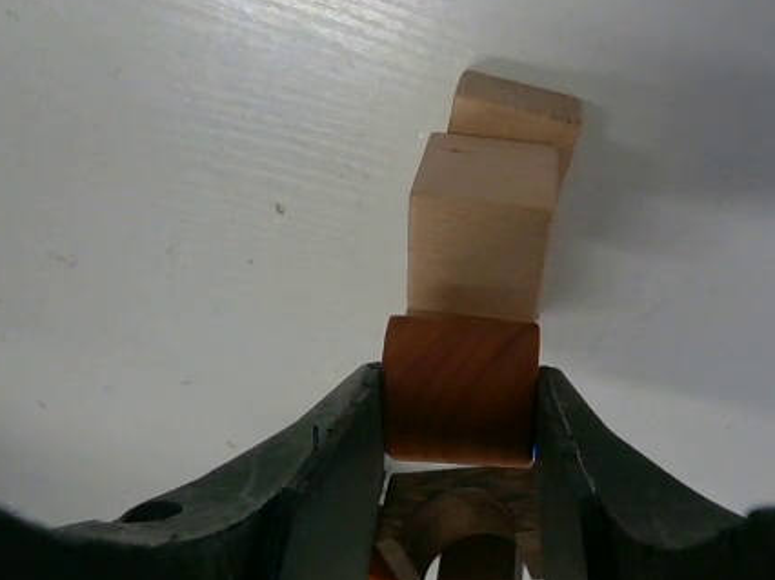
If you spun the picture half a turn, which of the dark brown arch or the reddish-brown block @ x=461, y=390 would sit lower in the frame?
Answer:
the reddish-brown block
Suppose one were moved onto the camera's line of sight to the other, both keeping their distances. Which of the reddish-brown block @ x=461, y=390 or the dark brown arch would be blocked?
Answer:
the dark brown arch
